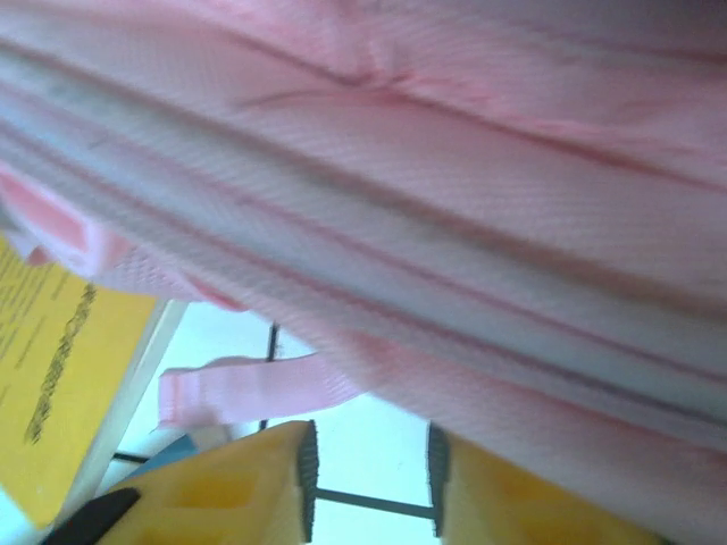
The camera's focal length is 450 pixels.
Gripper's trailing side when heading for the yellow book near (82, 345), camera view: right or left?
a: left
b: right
b
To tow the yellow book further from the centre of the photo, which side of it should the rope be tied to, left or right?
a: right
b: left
b
